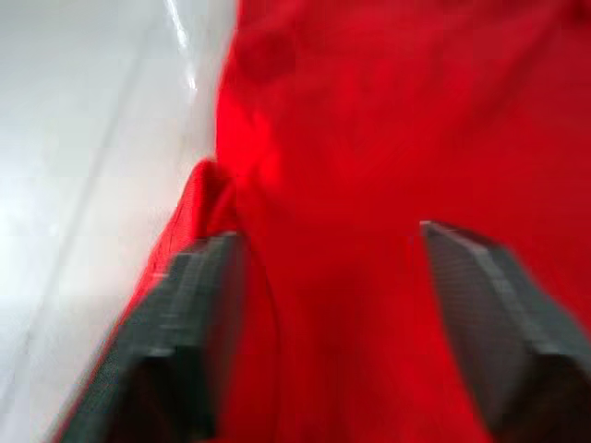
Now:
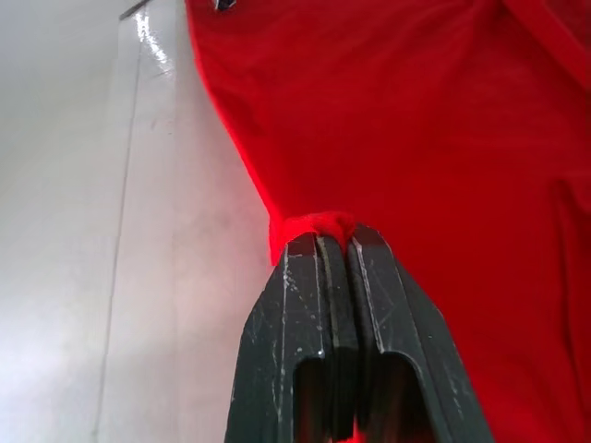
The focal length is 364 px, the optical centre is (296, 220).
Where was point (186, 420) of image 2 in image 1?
hidden
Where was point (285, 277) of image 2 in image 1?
on the gripper
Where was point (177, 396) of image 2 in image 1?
hidden
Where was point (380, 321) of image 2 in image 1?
on the gripper
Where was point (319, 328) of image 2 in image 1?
on the gripper
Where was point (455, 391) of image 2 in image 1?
on the gripper
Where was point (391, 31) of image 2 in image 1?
out of view
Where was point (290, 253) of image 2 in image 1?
on the gripper
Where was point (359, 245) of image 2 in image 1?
on the gripper
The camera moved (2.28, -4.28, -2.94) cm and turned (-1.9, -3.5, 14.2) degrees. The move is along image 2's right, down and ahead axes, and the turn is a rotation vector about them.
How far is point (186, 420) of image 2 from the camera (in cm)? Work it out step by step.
Same point in image 1: hidden, so can't triangulate
Depth by eye: about 15.5 cm
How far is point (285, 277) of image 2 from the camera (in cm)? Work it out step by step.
Same point in image 1: it moves with the camera, so can't triangulate
Depth by eye: about 6.7 cm
